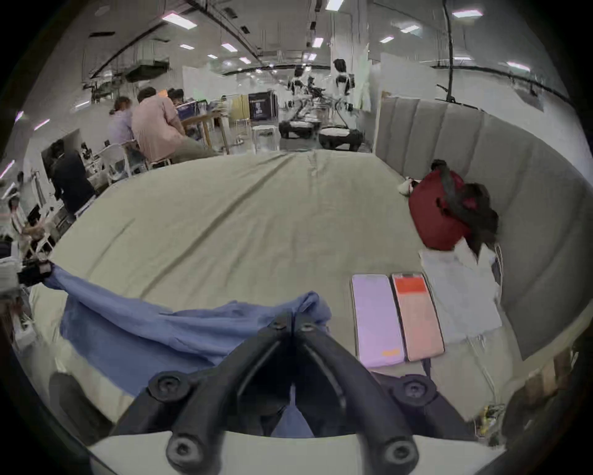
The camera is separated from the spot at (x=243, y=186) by 55 cm.
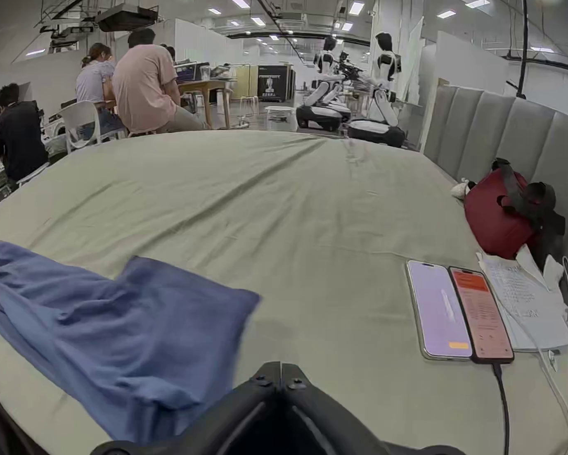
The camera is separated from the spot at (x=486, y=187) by 42 cm.
